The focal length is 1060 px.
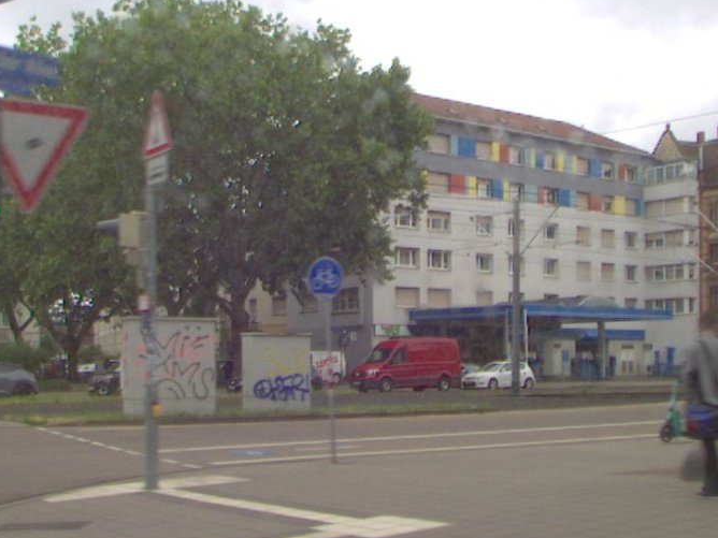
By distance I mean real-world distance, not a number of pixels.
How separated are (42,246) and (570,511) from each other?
2275 inches

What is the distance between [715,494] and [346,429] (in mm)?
12611

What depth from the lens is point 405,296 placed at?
257ft

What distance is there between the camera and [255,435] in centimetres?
2024

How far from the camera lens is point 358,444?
18.9m

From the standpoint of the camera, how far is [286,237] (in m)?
53.9

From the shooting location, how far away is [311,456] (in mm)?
16839

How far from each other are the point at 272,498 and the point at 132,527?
2117mm

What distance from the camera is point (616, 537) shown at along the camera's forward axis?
818cm

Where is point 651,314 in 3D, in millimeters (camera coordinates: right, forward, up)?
(20996, 77835, -3238)

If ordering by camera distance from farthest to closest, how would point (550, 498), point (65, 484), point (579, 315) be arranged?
point (579, 315), point (65, 484), point (550, 498)

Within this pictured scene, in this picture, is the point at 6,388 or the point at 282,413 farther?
the point at 6,388

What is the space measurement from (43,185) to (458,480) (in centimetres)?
724

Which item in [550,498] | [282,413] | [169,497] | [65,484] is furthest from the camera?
[282,413]

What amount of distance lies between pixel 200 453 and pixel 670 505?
9.08m

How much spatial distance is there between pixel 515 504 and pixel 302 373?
14628 mm

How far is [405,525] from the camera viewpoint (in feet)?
29.9

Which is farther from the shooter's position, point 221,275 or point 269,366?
point 221,275

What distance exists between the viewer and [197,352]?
2317 centimetres

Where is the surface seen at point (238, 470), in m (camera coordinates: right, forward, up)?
(-1.68, 14.38, -2.69)

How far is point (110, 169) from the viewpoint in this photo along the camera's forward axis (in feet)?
163

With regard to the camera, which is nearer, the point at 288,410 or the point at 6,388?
the point at 288,410

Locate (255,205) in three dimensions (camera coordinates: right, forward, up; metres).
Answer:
(-6.08, 61.42, 3.51)
